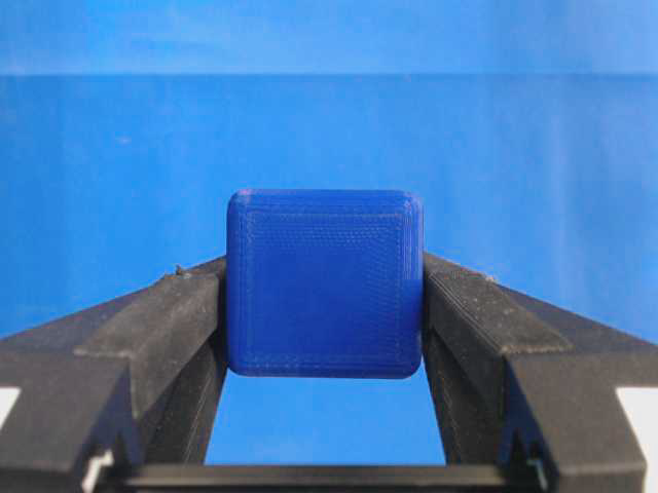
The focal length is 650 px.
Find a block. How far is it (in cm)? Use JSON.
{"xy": [325, 262], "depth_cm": 13.6}
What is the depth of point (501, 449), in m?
0.10
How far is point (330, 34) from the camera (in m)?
0.38
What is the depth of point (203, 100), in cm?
37.7
